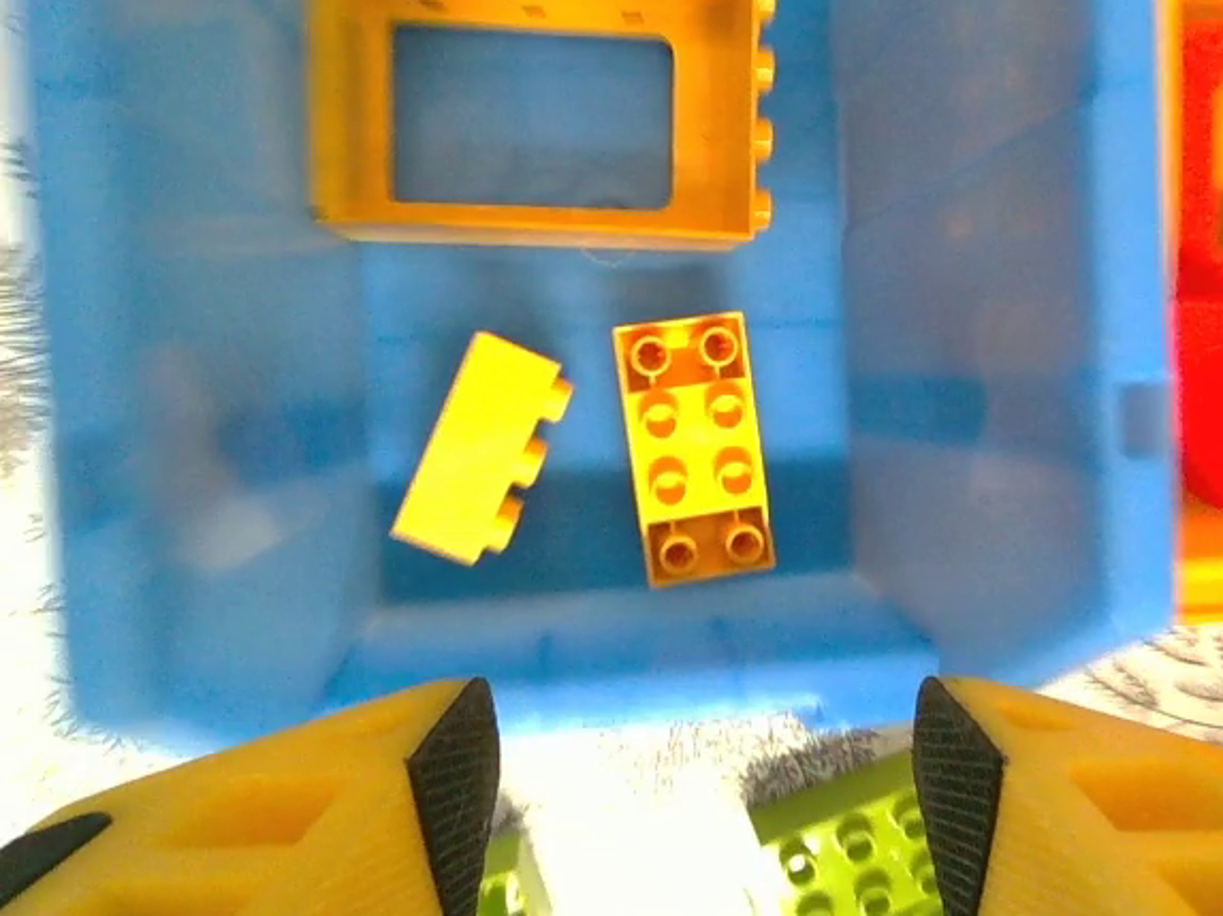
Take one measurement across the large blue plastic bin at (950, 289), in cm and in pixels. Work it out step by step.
Physical size: about 14.7 cm
Edges: (50, 322), (1161, 293)
Apparent size = sqrt((1161 - 50)^2 + (322 - 293)^2) = 1111 px
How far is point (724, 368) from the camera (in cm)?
20.2
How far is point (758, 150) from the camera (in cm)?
19.4
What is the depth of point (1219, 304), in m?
0.182
